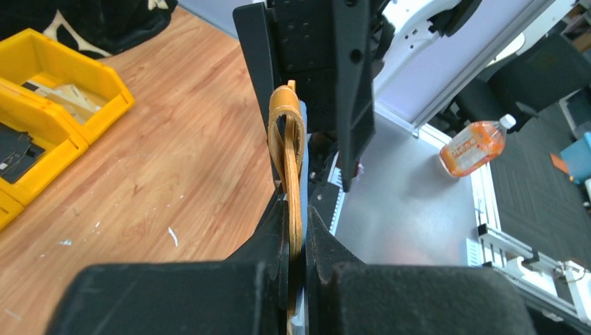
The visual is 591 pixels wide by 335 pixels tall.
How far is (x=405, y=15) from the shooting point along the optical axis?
368 mm

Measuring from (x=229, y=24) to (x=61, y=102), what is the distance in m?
0.527

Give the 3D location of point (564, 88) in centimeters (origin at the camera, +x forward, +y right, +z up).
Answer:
(192.5, 171.0, 52.8)

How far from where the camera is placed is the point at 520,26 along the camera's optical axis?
2.165ft

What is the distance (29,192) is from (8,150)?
0.285 ft

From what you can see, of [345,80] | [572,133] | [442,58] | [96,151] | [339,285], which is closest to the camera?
[339,285]

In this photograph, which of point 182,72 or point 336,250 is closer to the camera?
point 336,250

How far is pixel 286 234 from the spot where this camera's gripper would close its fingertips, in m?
0.046

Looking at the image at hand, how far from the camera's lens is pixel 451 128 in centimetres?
244.3

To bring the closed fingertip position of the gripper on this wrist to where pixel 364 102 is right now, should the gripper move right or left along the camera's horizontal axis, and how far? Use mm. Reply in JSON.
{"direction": "right", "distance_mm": 42}

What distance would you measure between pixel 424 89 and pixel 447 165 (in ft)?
0.728

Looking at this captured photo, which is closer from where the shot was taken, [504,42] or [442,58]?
[504,42]

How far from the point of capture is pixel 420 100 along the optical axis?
0.872m

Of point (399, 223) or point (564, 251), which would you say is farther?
point (564, 251)

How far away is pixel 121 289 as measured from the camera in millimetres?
32

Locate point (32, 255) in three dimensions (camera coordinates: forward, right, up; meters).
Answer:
(0.388, -0.350, -0.110)

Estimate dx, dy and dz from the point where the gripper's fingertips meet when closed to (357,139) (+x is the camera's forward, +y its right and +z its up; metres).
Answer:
(0.064, 0.041, 0.040)

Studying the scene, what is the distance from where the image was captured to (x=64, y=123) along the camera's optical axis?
0.432 meters

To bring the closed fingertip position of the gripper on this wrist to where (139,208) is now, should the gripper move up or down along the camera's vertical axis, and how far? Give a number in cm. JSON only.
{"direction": "down", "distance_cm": 4.1}

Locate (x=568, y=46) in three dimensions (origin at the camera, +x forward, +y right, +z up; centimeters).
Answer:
(198.2, 178.1, 82.6)

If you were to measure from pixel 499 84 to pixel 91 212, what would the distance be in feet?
9.053

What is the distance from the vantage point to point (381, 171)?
2.467 feet

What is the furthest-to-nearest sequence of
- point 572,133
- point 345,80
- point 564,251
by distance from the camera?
point 572,133
point 564,251
point 345,80

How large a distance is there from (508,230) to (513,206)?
1.060ft

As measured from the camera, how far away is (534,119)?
3.740 meters

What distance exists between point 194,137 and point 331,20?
0.456 meters

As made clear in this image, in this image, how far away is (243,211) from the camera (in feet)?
1.779
